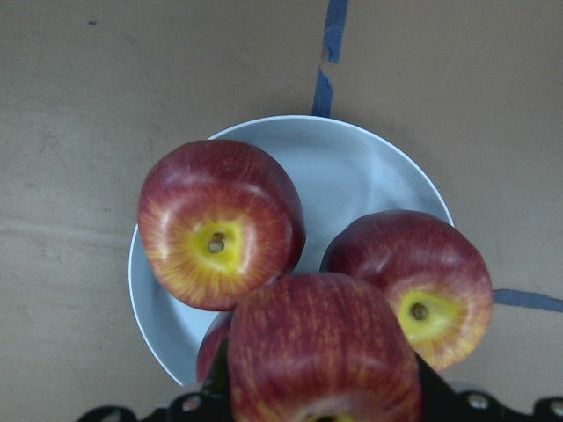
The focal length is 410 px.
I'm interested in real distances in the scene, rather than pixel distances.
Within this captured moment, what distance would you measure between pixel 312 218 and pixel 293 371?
13.4 cm

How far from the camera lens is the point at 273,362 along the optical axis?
0.108 m

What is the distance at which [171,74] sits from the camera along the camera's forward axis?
220 mm

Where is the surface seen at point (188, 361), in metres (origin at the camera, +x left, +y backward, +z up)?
(0.056, -0.244, -0.089)

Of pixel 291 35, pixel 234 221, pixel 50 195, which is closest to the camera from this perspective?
pixel 234 221

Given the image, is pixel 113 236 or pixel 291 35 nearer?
pixel 291 35

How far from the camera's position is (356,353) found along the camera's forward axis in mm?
109

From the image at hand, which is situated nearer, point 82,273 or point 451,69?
point 451,69

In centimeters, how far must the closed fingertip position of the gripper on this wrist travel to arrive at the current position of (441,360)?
6.1

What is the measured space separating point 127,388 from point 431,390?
21.8 centimetres

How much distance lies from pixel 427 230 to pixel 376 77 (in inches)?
3.56

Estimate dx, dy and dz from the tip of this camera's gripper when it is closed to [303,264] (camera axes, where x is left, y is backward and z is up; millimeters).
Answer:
(0, -78, 28)

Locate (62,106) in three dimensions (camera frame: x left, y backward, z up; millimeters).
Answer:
(122, -224, 58)

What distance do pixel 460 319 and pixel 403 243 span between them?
1.60 inches

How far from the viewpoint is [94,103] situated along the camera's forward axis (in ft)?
0.734

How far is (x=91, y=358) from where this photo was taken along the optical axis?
0.857 feet

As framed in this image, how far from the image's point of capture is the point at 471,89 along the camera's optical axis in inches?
8.68

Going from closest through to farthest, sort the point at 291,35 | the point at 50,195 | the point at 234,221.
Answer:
1. the point at 234,221
2. the point at 291,35
3. the point at 50,195

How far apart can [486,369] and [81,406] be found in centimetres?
26.6

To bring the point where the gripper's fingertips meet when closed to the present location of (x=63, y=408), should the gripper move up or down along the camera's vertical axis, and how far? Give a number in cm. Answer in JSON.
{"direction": "down", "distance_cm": 7.3}

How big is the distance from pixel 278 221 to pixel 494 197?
0.142m

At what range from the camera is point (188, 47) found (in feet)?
0.712

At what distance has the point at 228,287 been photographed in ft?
0.563

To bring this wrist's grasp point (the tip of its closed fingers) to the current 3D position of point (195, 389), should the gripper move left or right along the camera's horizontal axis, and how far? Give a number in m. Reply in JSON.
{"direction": "left", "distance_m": 0.038}

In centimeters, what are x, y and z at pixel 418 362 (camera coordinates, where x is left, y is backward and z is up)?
(-4.3, -13.0, -4.8)

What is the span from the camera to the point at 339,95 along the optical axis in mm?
222

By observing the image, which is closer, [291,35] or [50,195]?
[291,35]
